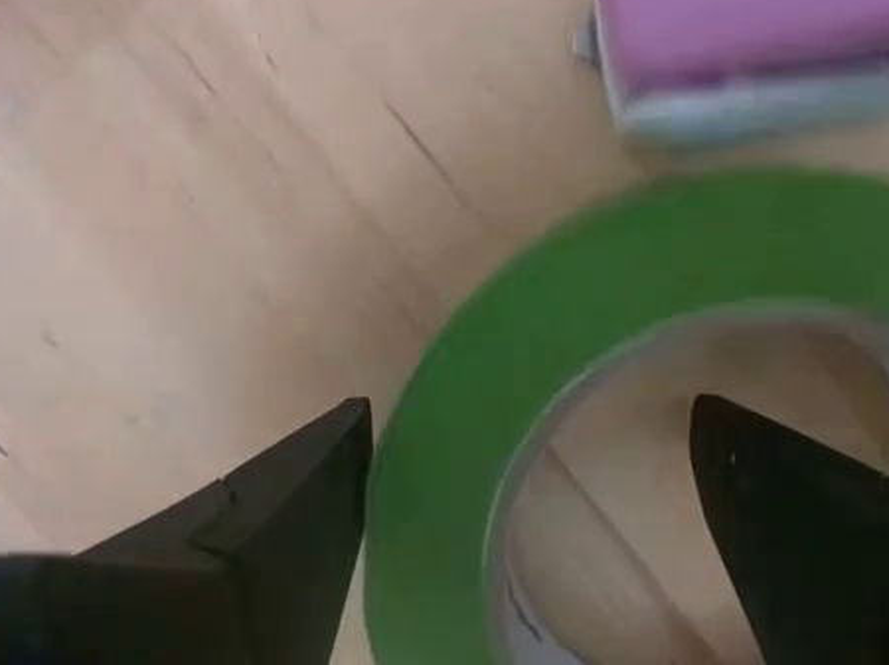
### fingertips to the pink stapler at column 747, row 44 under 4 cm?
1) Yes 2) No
2) No

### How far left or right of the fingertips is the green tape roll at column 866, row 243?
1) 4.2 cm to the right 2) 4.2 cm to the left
1) 4.2 cm to the right

